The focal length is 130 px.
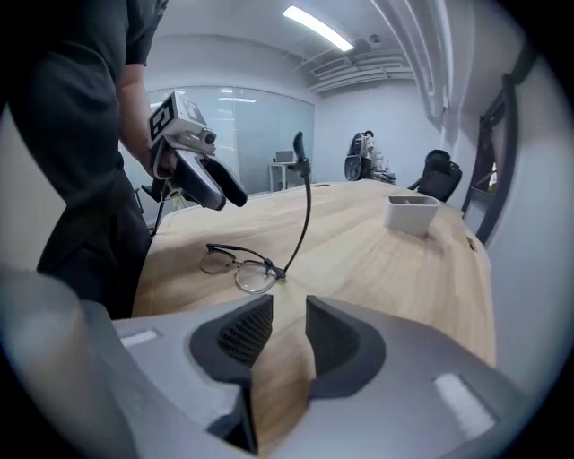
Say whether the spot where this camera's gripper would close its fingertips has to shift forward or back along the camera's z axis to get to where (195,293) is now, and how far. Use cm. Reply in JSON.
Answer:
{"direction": "forward", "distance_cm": 3.6}

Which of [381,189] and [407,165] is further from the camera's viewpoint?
[407,165]

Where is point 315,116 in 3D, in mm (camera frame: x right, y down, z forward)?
(787, -3268, 3251)

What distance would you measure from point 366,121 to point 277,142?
2186mm

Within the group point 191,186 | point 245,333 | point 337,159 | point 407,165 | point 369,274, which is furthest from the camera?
point 337,159

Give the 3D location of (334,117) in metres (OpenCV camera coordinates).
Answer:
(1.212, -2.914, 2.896)

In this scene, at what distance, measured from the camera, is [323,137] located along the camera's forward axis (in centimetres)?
333.1

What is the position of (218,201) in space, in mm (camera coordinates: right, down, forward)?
(-79, -30, 140)

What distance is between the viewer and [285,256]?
8.26 inches

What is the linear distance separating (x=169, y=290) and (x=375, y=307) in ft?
0.87

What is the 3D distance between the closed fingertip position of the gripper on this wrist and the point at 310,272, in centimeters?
8.4

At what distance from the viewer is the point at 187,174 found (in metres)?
0.13

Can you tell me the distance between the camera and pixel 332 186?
2.292 ft

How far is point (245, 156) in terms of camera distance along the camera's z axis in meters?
2.70

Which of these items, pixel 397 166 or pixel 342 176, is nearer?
pixel 397 166

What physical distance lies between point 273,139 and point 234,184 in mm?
3385

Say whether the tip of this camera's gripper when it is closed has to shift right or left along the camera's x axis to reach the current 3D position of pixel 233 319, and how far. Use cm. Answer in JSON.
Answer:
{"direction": "left", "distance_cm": 2.5}

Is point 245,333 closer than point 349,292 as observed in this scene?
Yes

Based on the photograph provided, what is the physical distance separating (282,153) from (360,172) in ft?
5.56

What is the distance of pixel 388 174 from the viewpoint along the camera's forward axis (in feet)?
7.78

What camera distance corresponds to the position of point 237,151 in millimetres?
2548

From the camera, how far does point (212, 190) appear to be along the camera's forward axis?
137 mm

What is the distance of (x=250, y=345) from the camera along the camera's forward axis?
77 millimetres

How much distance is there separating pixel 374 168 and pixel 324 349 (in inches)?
116.39

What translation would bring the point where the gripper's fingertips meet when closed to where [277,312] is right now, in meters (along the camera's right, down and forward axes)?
(-0.005, 0.038, 0.024)

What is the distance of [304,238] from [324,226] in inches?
2.77

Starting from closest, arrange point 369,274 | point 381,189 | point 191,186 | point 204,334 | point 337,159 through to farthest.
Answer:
point 204,334
point 191,186
point 369,274
point 381,189
point 337,159
